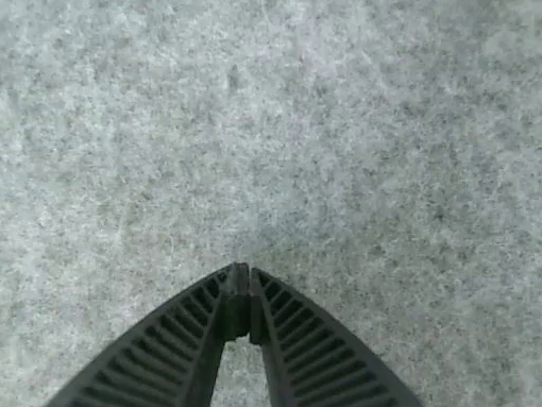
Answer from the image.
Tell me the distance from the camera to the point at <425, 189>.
I'd estimate 0.139 meters.
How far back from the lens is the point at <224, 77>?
About 0.145 meters.
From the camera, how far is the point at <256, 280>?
Maybe 0.120 meters.
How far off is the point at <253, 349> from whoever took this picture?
Roughly 0.137 meters from the viewpoint.
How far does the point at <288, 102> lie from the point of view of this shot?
Close to 0.143 meters.
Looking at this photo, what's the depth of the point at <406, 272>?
The camera is 0.137 meters from the point at <406, 272>.
